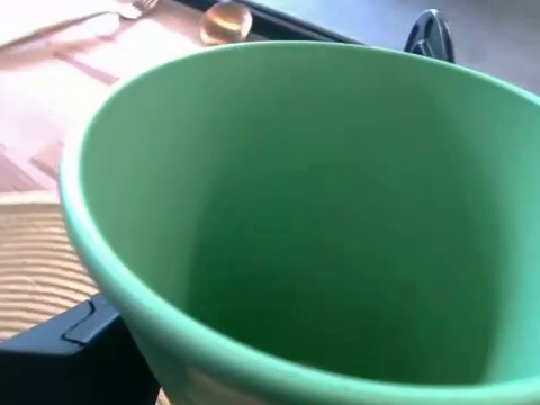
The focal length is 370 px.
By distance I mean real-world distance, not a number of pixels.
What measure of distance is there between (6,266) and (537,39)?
2.702 meters

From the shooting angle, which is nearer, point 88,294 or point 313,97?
point 313,97

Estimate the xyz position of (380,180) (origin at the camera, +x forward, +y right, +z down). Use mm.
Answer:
(103, 32, -6)

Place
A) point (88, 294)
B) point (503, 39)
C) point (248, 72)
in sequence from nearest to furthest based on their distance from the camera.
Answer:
1. point (248, 72)
2. point (88, 294)
3. point (503, 39)

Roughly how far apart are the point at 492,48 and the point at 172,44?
2.206 m

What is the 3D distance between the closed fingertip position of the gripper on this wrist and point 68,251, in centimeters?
17.2

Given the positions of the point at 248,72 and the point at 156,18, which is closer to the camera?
the point at 248,72

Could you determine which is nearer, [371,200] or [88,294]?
[371,200]

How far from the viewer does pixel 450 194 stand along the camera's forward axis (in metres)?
0.094

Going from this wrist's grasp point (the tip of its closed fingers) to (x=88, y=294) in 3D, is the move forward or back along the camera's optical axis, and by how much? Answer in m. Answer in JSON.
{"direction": "forward", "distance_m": 0.094}

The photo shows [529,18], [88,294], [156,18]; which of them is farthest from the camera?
[529,18]

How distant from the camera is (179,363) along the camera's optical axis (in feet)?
0.135

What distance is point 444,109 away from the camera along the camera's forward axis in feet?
0.297

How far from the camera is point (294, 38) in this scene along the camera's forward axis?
35.3 cm

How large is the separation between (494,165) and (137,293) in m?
0.083

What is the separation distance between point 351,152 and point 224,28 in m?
0.292

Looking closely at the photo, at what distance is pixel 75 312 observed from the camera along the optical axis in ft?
0.227

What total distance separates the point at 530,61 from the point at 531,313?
7.989ft

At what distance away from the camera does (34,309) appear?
19.7cm

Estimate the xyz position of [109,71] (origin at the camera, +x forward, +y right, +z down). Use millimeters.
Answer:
(320, -140, -114)

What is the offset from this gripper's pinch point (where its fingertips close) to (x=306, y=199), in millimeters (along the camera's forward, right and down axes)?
(0, -2, -20)

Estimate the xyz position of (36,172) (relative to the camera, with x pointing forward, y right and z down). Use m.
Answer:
(0.252, -0.160, -0.020)

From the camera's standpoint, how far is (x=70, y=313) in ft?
0.225

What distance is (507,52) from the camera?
6.445 ft

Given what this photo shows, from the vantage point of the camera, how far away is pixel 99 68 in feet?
1.055

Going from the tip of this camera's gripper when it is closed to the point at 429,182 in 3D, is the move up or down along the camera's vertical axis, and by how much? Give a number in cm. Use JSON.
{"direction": "up", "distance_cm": 2.4}

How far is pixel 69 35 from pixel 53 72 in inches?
2.26
